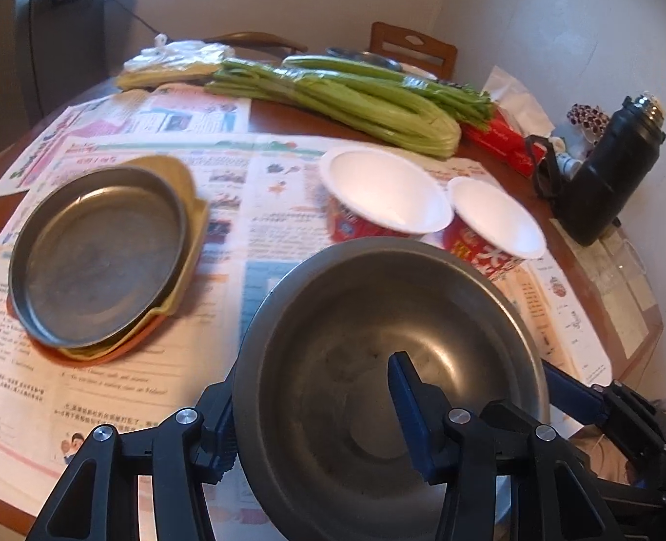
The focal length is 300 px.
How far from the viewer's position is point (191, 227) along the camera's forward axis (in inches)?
6.71

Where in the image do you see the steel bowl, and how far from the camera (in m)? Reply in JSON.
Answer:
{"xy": [382, 336], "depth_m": 0.149}

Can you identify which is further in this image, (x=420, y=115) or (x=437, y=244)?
(x=420, y=115)

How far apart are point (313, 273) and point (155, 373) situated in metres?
0.12

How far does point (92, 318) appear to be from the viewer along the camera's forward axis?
13.8 cm

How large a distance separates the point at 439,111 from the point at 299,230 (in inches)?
10.75

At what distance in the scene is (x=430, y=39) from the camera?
98.5 centimetres

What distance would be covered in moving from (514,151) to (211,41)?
1232 mm

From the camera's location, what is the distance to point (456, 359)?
5.90 inches

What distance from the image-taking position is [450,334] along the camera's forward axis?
15.1cm

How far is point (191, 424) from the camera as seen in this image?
0.07 metres

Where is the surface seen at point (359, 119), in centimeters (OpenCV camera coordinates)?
(3.6, -20.8, 37.6)

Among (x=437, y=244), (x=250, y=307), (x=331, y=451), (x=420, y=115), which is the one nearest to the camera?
(x=331, y=451)

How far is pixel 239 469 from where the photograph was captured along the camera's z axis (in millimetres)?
129

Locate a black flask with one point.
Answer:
(612, 180)

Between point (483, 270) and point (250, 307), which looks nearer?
point (250, 307)

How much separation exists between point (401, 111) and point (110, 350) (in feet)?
1.34

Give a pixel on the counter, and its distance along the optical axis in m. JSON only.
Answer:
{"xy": [285, 114], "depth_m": 0.383}

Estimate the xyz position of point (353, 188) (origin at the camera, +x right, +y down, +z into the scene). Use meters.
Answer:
(0.019, -0.073, 0.263)

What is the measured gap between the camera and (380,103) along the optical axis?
1.205 feet
